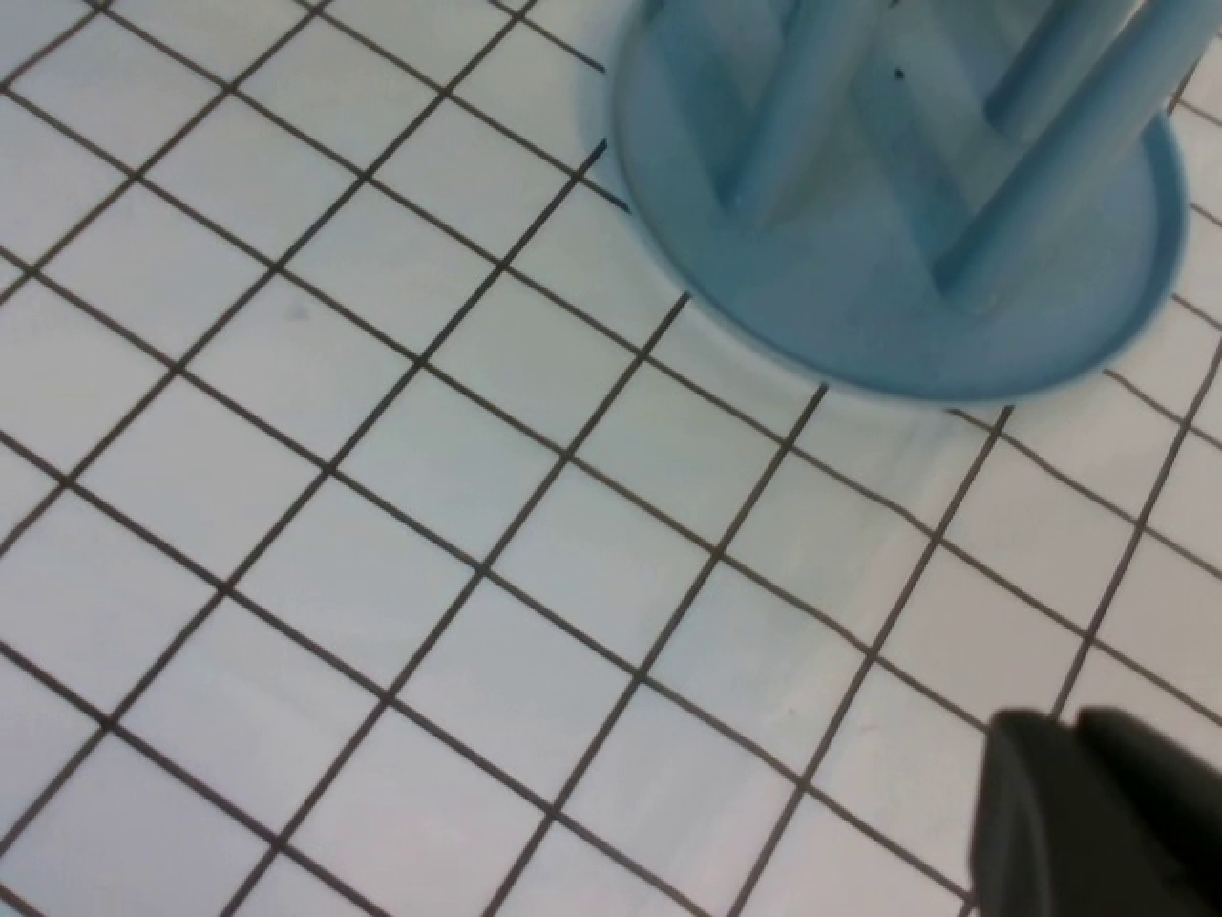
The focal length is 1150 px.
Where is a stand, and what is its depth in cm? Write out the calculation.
Position in the image: (898, 287)
Opposite edges: (629, 202), (1188, 202)
Apparent span = 1188 - 629 = 559 px
Real span ~ 18.3 cm
Depth = focal length * real span / apparent span = 1150 * 18.3 / 559 = 37.6 cm
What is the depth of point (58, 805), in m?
0.264
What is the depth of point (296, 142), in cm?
34.2
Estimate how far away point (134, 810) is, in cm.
26.5
